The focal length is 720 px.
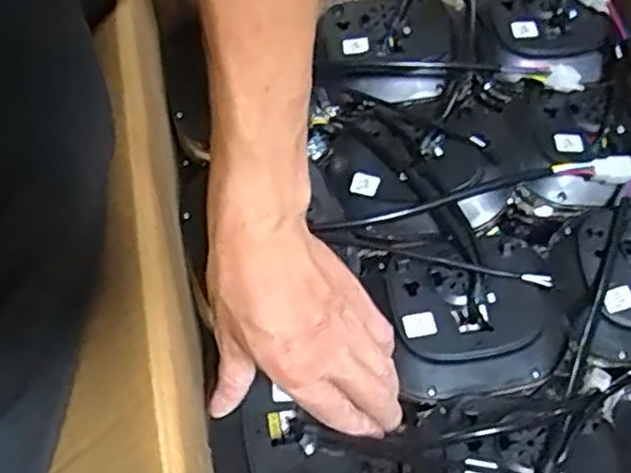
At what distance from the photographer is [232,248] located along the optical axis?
0.402m

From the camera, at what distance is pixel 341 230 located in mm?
541

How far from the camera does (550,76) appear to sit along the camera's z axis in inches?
22.79

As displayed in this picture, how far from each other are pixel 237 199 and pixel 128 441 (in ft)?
0.445

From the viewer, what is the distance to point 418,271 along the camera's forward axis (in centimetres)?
50.7

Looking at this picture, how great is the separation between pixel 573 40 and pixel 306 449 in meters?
0.422

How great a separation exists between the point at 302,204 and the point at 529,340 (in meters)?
0.200

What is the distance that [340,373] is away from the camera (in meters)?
0.424

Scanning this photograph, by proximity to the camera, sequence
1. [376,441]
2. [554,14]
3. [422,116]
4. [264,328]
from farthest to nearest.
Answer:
[554,14], [422,116], [376,441], [264,328]

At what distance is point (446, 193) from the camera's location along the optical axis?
1.726ft

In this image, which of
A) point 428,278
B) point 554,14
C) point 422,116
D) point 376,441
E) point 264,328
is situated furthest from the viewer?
point 554,14

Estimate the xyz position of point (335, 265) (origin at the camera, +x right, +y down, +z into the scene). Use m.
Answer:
(0.013, 0.018, 0.442)

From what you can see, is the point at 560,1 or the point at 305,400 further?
the point at 560,1

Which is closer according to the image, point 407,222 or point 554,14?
point 407,222

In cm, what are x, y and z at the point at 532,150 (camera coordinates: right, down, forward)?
(17.1, -6.8, 56.2)

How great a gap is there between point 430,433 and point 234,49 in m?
0.265

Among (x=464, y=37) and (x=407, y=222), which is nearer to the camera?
(x=407, y=222)

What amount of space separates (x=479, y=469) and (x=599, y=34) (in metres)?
0.393

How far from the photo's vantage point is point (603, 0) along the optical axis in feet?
2.016

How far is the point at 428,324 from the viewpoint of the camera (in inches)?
19.44

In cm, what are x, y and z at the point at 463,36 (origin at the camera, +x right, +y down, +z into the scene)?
(12.6, -17.1, 61.1)

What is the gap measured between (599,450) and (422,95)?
305 mm

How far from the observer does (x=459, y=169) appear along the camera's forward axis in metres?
0.542
